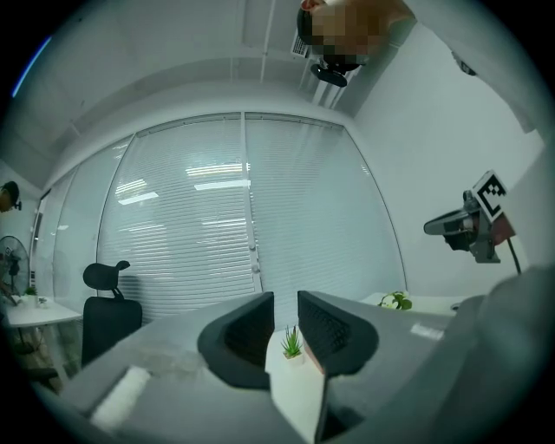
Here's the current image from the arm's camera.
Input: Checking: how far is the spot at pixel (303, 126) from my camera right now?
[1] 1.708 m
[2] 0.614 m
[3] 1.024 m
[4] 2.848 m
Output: [3]
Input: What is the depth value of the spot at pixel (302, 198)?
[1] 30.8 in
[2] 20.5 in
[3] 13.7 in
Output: [1]
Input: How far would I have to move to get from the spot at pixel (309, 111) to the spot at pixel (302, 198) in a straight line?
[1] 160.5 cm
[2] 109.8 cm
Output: [2]
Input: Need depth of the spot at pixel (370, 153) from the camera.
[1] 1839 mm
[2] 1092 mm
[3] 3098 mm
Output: [2]
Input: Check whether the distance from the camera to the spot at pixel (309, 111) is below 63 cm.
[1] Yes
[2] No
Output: [2]
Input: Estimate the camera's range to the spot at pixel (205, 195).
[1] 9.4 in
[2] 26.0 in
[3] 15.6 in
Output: [2]
